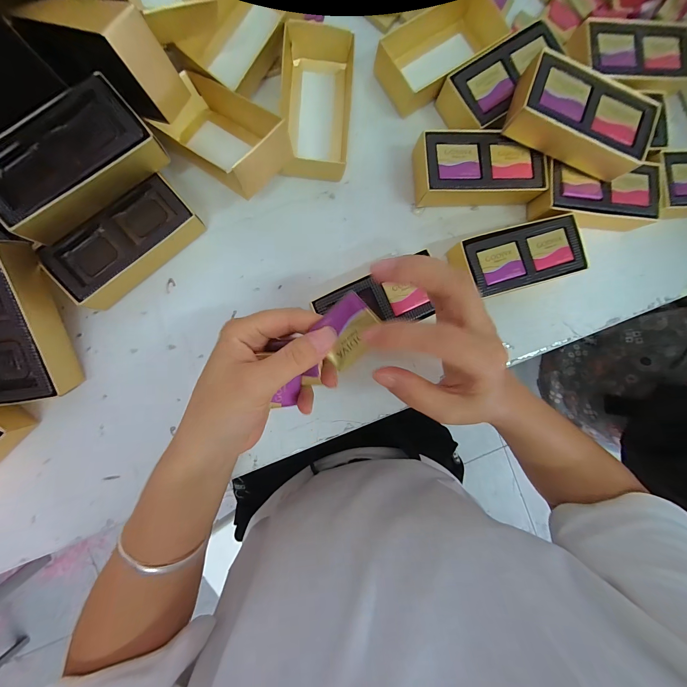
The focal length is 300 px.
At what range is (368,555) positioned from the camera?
0.725 ft

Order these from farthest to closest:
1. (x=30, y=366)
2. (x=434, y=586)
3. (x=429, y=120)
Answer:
(x=429, y=120), (x=30, y=366), (x=434, y=586)

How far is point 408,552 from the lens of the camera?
21.9 cm

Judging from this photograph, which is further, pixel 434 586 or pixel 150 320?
pixel 150 320

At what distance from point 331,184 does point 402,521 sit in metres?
0.309

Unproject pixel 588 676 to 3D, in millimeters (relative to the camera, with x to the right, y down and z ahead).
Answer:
(117, 159, 144)

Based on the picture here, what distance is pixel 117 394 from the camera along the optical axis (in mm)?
265

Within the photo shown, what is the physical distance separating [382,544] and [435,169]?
315mm

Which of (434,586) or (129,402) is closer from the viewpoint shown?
(434,586)

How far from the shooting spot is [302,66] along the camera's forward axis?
0.927ft

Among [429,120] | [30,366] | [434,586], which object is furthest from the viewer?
[429,120]

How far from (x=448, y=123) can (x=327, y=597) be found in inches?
16.21

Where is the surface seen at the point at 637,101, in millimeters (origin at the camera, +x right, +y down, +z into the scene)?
(249, -205, 255)

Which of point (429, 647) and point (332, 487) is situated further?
point (332, 487)

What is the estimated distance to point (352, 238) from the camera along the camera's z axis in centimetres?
29.0

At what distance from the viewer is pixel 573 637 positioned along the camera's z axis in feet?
0.521

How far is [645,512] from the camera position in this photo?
23.3 centimetres

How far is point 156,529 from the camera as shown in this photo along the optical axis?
191mm

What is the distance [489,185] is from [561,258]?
9.5cm

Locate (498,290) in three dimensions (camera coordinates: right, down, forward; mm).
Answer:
(140, -48, 272)

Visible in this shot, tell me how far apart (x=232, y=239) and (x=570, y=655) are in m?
0.354

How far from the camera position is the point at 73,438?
0.258m

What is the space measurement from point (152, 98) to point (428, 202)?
236 mm
